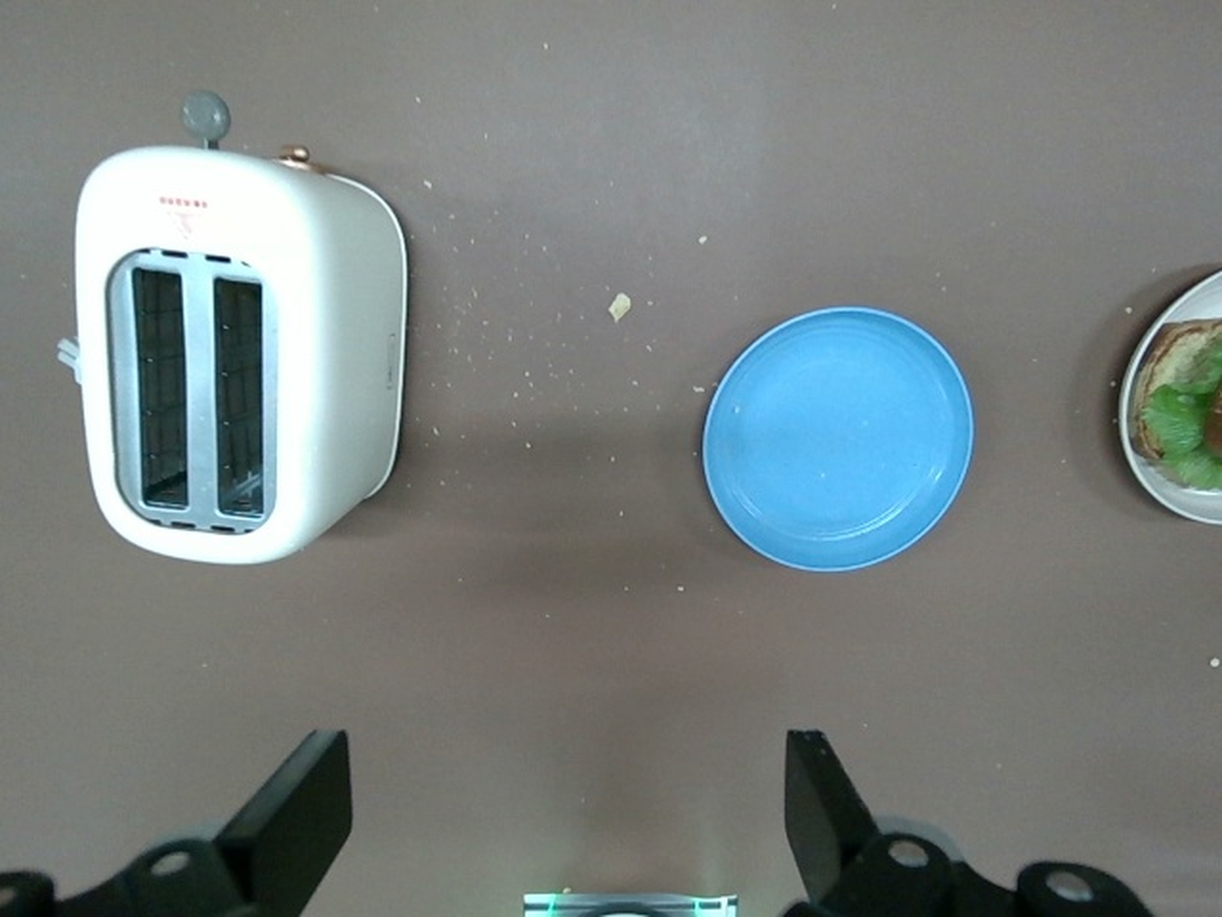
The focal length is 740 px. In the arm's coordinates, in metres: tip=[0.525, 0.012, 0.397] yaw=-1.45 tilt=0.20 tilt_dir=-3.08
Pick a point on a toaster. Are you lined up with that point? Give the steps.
Toaster: at (235, 352)
Where the gripper would land: (608, 396)
Offset right in the picture ≈ -0.200 m
Offset up in the picture ≈ 0.056 m
Picture right, in the arm's axes = (cos(yaw), sin(yaw)) = (cos(-1.45), sin(-1.45)) = (0.121, -0.993)
Picture up, in the arm's axes = (-sin(yaw), cos(yaw)) = (0.993, 0.121)
Move = offset right × picture right + offset up × picture up = -0.200 × (0.121, -0.993) + 0.056 × (0.993, 0.121) = (0.031, 0.205) m
Target = tip + move = (0.525, 0.012) + (0.031, 0.205) = (0.556, 0.217) m
Length of the move = √(0.031² + 0.205²) = 0.207 m
Lined up (within 0.02 m)? 0.207 ≥ 0.02, so no
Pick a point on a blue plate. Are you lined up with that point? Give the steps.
Blue plate: at (837, 430)
Where the gripper would land: (608, 396)
Offset right in the picture ≈ 0.171 m
Offset up in the picture ≈ -0.028 m
Picture right, in the arm's axes = (cos(yaw), sin(yaw)) = (cos(-1.45), sin(-1.45)) = (0.121, -0.993)
Picture up, in the arm's axes = (-sin(yaw), cos(yaw)) = (0.993, 0.121)
Move = offset right × picture right + offset up × picture up = 0.171 × (0.121, -0.993) + (-0.028) × (0.993, 0.121) = (-0.007, -0.173) m
Target = tip + move = (0.525, 0.012) + (-0.007, -0.173) = (0.518, -0.161) m
Length of the move = √((-0.007)² + (-0.173)²) = 0.173 m
Lined up (within 0.02 m)? 0.173 ≥ 0.02, so no
